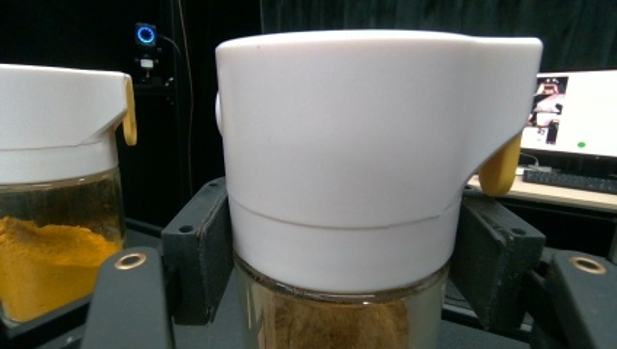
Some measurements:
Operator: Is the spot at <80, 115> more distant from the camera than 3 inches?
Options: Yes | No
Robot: Yes
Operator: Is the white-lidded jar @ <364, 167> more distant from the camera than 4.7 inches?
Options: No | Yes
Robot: No
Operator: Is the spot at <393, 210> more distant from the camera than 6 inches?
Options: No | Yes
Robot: No
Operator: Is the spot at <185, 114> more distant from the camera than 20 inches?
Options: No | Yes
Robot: Yes
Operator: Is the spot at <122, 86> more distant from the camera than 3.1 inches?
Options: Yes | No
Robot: Yes
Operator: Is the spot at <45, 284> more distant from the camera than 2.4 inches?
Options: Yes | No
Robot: Yes
